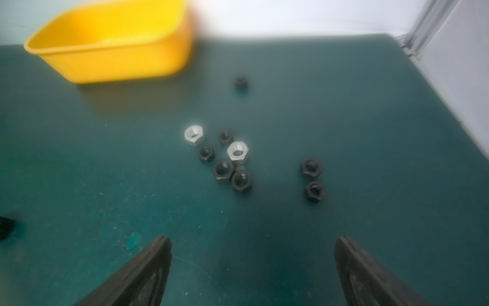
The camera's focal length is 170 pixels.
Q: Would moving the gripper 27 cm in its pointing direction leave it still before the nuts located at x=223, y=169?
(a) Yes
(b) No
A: b
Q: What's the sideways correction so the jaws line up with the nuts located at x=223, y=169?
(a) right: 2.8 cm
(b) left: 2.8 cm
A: b
